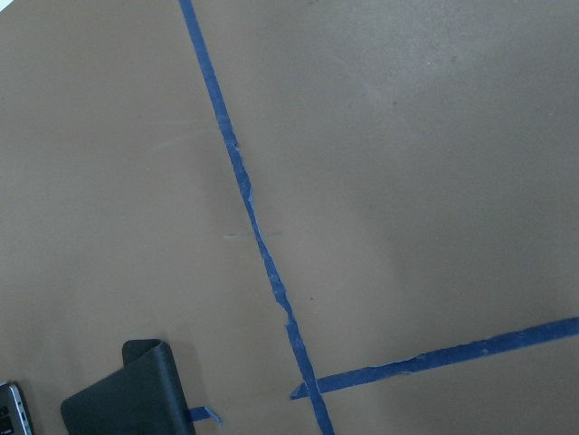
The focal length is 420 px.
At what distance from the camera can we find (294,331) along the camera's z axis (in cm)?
29.4

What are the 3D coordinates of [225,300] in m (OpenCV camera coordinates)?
(-0.049, 0.063, 0.314)

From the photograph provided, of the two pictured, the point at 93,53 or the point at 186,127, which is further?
the point at 93,53

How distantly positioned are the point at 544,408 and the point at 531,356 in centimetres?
3.0

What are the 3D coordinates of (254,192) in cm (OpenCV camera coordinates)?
(-2.6, -1.7, 30.4)

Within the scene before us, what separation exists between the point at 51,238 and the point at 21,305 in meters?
0.077

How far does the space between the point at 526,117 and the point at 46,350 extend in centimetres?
43.1

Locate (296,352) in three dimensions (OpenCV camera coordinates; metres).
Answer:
(0.004, 0.095, 0.293)

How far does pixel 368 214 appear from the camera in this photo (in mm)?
273

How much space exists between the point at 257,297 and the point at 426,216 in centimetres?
13.1

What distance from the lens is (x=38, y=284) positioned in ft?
1.279

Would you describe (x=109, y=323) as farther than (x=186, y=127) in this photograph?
Yes

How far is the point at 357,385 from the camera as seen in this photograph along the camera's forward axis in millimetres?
277

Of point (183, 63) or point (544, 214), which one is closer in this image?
point (544, 214)

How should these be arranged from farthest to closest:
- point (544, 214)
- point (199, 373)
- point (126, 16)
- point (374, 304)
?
point (126, 16), point (199, 373), point (374, 304), point (544, 214)

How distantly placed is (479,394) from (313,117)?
0.203 meters

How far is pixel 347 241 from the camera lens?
0.913 ft

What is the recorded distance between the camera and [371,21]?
0.886 ft

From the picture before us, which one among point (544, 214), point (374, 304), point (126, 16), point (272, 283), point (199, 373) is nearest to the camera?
point (544, 214)

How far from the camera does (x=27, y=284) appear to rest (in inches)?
15.58

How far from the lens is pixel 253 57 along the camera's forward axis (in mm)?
302

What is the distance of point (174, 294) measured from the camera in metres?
0.332

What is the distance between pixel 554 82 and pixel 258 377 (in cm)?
26.7
